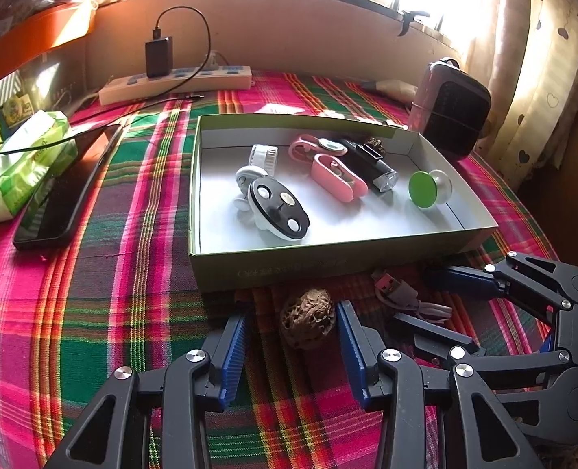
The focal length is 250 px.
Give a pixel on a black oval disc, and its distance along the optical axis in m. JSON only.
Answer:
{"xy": [278, 207], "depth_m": 0.148}

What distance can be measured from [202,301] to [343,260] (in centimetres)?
7.9

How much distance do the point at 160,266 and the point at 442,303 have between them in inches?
7.41

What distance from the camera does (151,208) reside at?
0.533 feet

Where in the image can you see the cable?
(408, 299)

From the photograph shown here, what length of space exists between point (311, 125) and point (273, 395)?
0.710 feet

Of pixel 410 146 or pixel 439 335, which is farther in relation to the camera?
pixel 410 146

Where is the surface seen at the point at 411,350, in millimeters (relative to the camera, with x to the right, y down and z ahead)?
(72, 68, 125)

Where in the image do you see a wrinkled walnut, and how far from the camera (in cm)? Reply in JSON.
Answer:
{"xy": [308, 324], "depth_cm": 10.8}

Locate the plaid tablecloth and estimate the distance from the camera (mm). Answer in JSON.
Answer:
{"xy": [89, 293], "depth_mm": 113}

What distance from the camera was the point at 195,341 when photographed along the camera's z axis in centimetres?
11.2

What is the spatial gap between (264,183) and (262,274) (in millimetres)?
59

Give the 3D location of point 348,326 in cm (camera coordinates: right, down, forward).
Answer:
(2.5, 3.8, 9.6)

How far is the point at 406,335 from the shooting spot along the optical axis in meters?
0.119

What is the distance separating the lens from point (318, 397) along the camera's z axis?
10.3cm

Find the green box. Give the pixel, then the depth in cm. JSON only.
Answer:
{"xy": [325, 266], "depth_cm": 13.2}

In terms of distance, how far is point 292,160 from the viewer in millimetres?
217

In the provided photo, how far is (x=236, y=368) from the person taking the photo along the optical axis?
0.271 ft

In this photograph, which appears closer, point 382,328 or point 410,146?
point 382,328

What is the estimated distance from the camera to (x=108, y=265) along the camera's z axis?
0.127 meters

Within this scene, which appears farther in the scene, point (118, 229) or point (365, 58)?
point (365, 58)

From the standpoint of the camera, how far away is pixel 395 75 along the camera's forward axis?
1.582 ft

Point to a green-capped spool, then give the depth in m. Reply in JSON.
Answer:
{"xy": [427, 189], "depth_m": 0.195}
